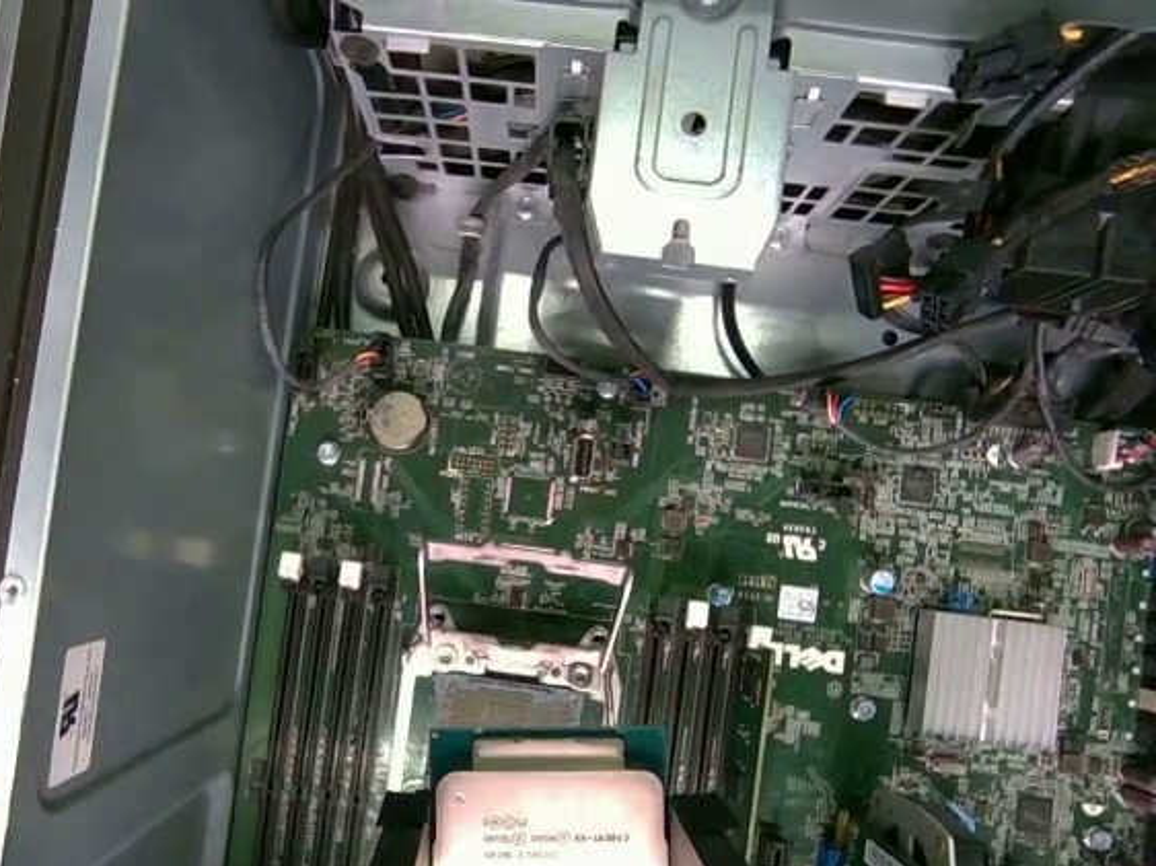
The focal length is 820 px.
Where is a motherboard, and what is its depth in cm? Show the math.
Location: (883, 648)
Endpoints: (261, 620), (1139, 676)
Span in pixels = sqrt((1139 - 261)^2 + (676 - 620)^2) = 880 px
Physical span: about 30.2 cm
Depth = focal length * physical span / span in pixels = 820 * 30.2 / 880 = 28.1 cm
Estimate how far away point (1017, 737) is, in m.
0.26
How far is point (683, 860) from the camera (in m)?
0.13
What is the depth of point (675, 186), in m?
0.20
